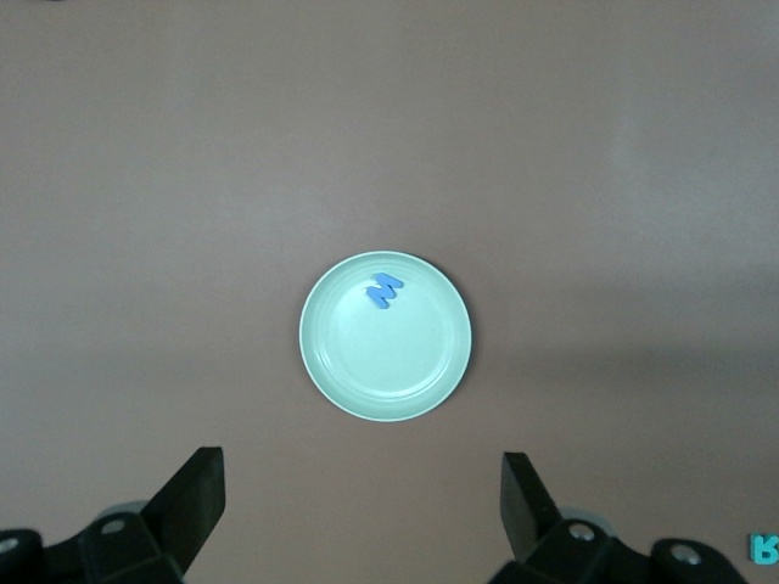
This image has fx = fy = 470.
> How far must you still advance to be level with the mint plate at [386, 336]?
0.398 metres
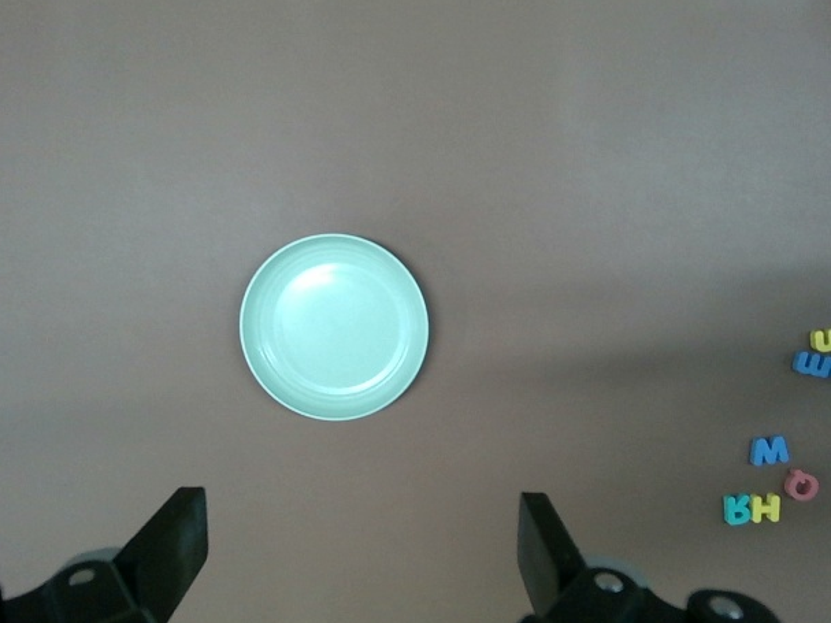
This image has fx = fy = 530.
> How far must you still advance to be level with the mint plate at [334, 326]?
0.417 metres
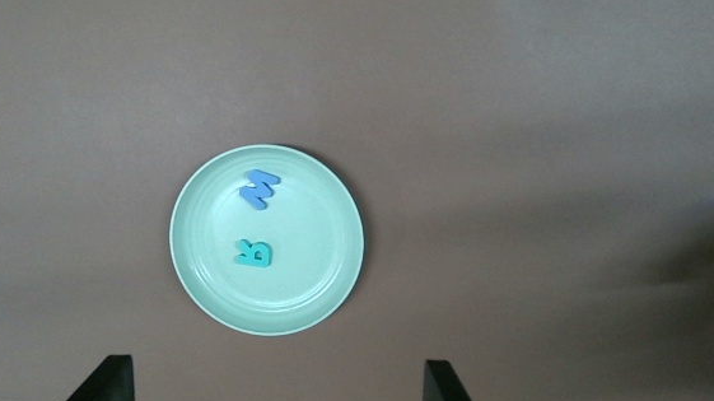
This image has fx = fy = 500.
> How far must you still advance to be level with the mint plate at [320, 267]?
0.352 metres
